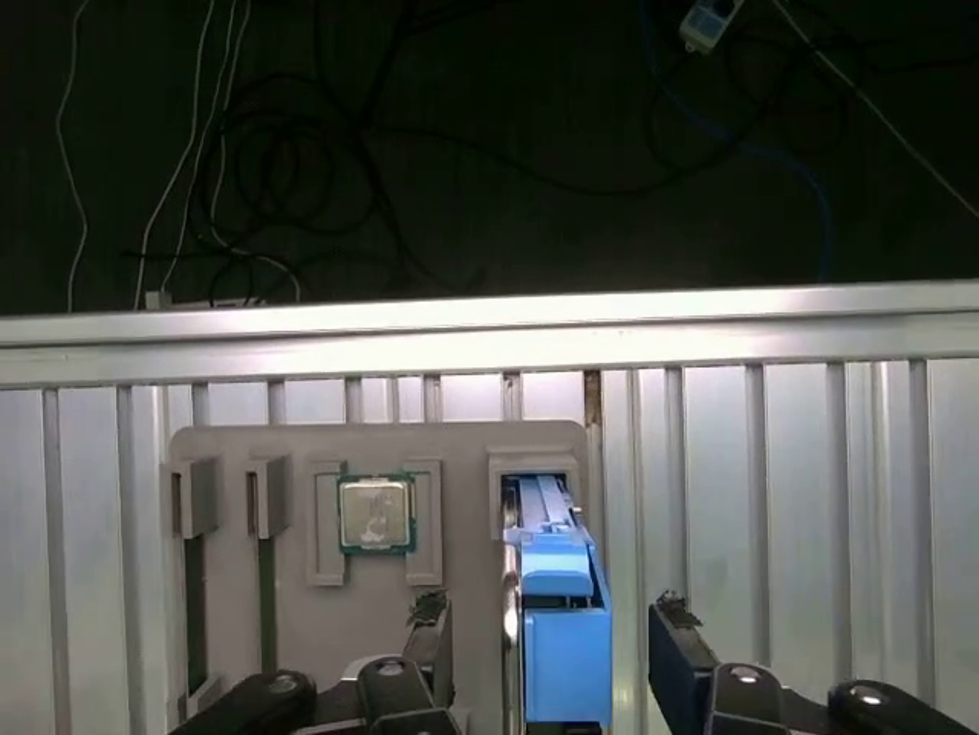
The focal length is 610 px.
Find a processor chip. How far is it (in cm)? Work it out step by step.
Position in the image: (375, 504)
Endpoints: (376, 476), (376, 552)
Size in the image = 552 - 476 = 76 px
Physical size ≈ 3.6 cm
Distance = focal length * physical size / size in the image = 610 * 3.6 / 76 = 28.9 cm
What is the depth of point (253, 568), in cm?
29.3
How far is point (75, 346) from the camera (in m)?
0.308
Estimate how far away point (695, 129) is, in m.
1.113
